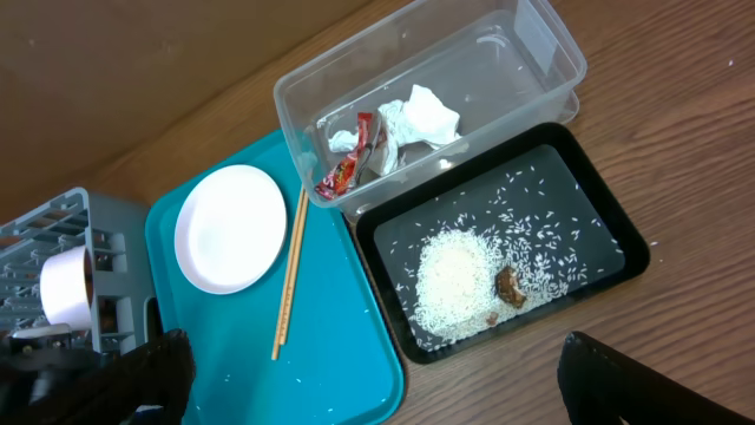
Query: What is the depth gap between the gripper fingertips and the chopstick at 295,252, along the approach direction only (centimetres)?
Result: I'd say 37.9 cm.
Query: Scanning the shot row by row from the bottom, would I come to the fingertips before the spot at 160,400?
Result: No.
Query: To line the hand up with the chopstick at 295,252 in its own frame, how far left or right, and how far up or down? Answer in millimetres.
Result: Go 110 mm left and 196 mm down.
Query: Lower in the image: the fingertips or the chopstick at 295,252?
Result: The fingertips are lower in the image.
